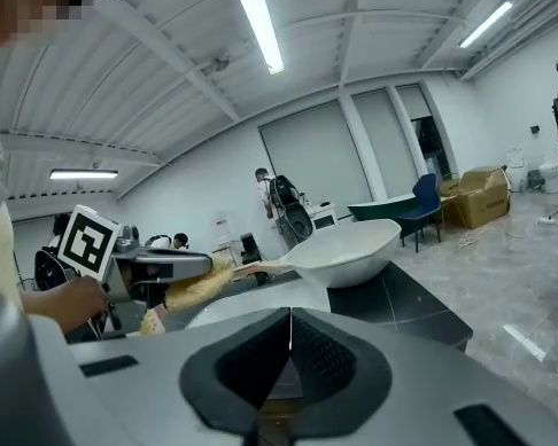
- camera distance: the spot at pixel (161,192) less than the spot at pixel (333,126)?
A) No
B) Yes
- A) No
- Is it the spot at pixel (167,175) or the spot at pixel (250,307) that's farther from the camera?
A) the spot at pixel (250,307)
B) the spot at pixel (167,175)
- B) the spot at pixel (167,175)
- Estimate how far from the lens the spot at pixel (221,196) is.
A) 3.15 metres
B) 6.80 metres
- A) 3.15 metres
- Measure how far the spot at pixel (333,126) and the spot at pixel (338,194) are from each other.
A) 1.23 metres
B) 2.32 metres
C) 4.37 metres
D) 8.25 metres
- A) 1.23 metres
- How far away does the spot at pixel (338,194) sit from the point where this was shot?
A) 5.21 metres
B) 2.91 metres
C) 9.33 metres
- B) 2.91 metres
